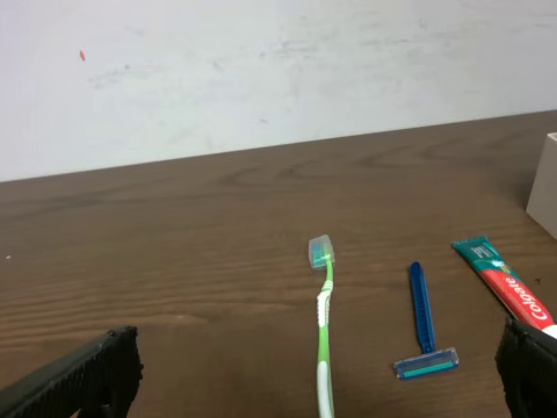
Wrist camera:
- Going by the picture alone, is the blue razor seen at <436, 361> up or down from the green toothbrush seen at <320, 244>? One word. Answer in JSON.
- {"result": "down"}
- If the robot picked up the green toothbrush seen at <320, 244>, would it need to carry it left or right to reach the toothpaste tube seen at <475, 249>? Answer in JSON.
- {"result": "right"}
- Determine whether the blue razor seen at <436, 361> must move left or right to become horizontally centred in the image. Answer in JSON.
- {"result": "left"}
- To land on the blue razor seen at <436, 361>, should the toothpaste tube seen at <475, 249> move up or down on screen? Answer in JSON.
- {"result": "down"}
